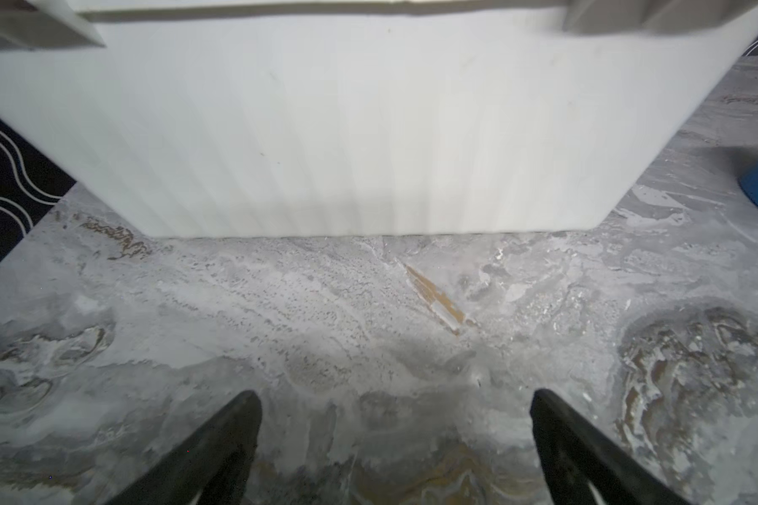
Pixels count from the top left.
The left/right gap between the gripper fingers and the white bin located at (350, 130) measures 0.02 m left.
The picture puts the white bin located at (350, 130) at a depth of 0.12 m.
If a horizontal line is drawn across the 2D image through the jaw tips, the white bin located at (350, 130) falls above it.
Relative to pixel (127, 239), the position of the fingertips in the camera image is lower.
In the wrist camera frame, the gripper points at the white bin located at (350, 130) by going up.
